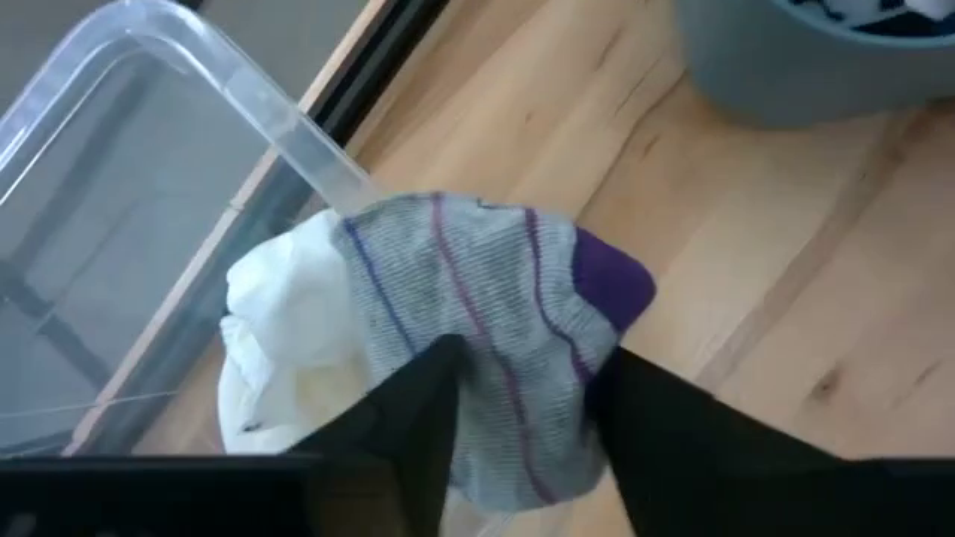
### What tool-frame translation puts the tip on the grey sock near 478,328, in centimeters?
Left by 1.1 cm, up by 0.9 cm, back by 0.4 cm

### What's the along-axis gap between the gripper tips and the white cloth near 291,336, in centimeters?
8.4 cm

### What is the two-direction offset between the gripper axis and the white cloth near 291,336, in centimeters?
Left by 9.0 cm, down by 3.9 cm

